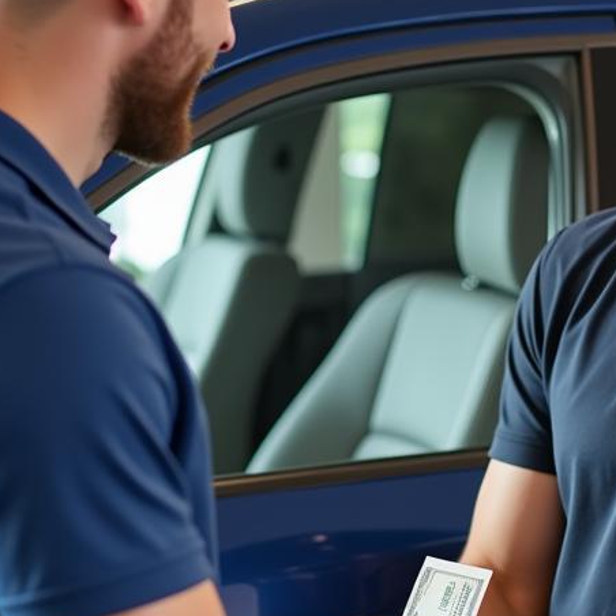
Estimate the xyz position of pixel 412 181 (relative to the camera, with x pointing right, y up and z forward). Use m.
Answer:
(0.21, 0.25, 4.09)

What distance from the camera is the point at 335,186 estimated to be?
410 inches

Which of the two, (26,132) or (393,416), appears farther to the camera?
(393,416)

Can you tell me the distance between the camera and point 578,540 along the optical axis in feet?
6.87

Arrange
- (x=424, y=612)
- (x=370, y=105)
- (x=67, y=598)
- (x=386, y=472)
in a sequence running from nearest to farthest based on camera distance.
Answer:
(x=67, y=598) < (x=424, y=612) < (x=386, y=472) < (x=370, y=105)

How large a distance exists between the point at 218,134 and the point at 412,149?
1681 millimetres

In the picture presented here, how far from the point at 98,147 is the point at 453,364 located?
5.64ft

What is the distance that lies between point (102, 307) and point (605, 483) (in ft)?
3.05

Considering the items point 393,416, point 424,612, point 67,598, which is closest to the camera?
point 67,598

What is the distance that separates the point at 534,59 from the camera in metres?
2.58

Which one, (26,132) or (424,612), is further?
(424,612)

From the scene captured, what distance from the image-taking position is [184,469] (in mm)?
1344

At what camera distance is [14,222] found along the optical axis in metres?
1.30

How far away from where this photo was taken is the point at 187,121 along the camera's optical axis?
4.93 feet

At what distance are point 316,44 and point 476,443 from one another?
2.28ft

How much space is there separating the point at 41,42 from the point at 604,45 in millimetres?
1299

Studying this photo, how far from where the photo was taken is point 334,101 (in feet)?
8.05

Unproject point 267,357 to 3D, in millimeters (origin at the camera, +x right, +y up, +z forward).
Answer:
(-76, -94, 3829)

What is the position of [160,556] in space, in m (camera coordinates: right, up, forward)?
(-0.09, -0.15, 1.25)

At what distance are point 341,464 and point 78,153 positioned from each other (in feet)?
3.23

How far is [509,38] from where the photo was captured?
2.53m

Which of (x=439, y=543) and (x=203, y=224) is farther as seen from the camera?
(x=203, y=224)

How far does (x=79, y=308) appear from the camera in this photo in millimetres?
1255
